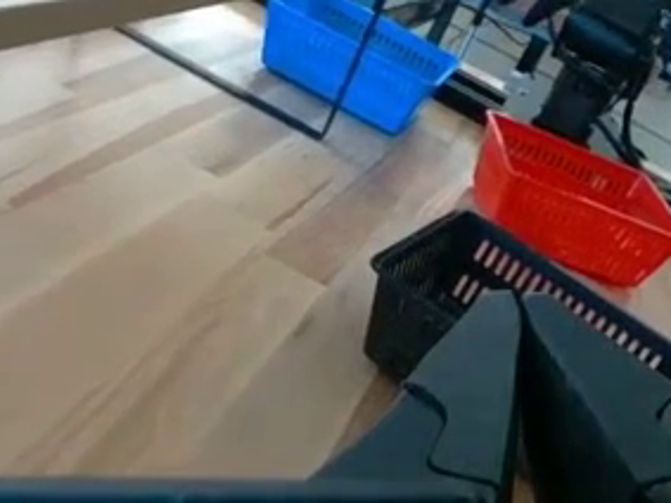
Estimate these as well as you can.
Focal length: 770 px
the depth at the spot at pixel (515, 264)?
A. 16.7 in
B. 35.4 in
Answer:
A
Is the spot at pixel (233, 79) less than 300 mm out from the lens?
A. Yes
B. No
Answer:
B
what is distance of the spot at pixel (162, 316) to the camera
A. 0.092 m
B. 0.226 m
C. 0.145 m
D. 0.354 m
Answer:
D
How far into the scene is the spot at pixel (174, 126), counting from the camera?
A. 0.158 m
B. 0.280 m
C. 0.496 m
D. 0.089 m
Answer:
C
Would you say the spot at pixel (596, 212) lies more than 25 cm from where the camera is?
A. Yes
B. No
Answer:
A
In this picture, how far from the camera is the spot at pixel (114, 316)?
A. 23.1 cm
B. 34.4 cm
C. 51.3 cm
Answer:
B
